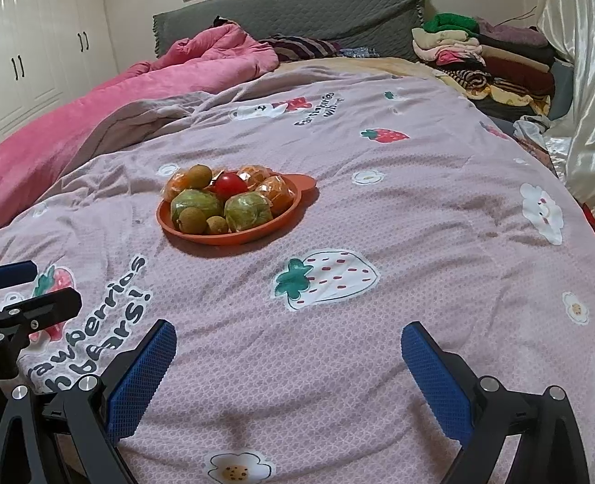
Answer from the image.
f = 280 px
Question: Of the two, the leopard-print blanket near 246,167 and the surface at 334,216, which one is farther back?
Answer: Not found.

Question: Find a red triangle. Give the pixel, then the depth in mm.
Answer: Not found.

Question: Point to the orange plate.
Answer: 266,231

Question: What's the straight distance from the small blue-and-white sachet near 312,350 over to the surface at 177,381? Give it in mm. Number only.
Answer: No small blue-and-white sachet in this image.

